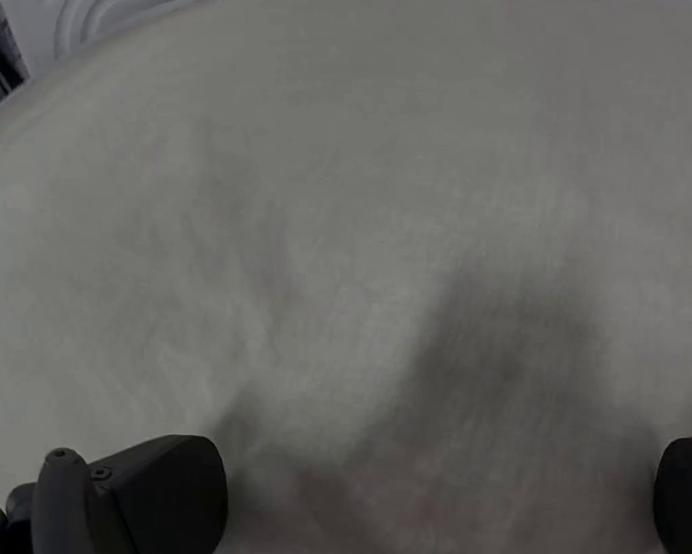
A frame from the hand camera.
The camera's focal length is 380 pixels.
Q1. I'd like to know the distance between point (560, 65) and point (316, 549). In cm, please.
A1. 23 cm

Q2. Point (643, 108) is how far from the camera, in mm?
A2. 132 mm

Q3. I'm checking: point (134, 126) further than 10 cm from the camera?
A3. Yes

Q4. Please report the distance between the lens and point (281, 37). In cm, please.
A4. 25 cm

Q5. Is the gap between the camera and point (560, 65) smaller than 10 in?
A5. Yes

